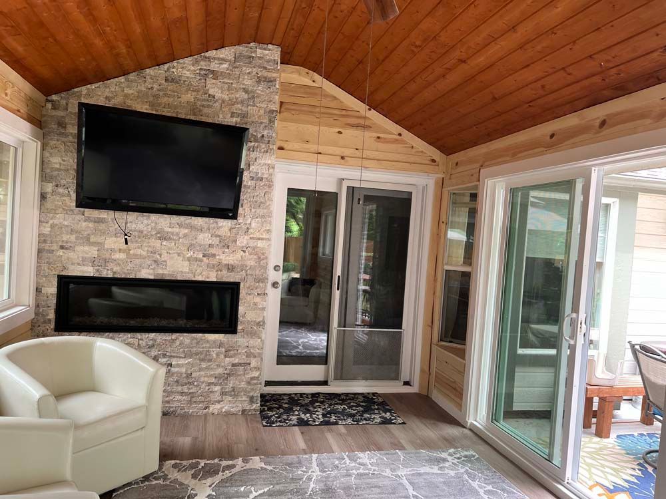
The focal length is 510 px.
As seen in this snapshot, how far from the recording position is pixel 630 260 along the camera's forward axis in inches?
163

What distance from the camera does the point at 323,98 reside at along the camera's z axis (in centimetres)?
449

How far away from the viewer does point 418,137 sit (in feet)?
15.5

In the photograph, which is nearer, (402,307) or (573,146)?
(573,146)

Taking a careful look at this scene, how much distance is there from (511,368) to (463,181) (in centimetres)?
164

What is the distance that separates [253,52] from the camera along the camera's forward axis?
13.2 feet

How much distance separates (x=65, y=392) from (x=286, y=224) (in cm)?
227

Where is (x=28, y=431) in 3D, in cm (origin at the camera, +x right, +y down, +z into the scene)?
(-114, 68, 191)

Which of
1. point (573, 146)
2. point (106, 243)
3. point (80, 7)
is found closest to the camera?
point (80, 7)

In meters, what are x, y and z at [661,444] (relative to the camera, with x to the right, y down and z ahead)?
(1.55, 0.92, 2.40)

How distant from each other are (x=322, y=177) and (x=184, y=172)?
139cm

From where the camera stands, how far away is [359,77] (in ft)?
13.5

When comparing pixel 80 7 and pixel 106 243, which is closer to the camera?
pixel 80 7

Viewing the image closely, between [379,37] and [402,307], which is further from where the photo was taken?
[402,307]

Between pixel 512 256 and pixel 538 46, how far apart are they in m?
1.61

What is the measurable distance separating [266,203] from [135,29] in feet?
5.06

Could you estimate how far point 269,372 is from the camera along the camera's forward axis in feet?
15.4

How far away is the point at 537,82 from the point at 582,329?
149 cm

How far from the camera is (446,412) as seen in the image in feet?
14.5

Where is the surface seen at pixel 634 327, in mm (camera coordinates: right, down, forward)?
(2696, 694, 4566)

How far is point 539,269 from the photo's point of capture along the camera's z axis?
11.5 feet

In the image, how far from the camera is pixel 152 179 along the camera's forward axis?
143 inches

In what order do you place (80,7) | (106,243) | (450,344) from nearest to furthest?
(80,7)
(106,243)
(450,344)
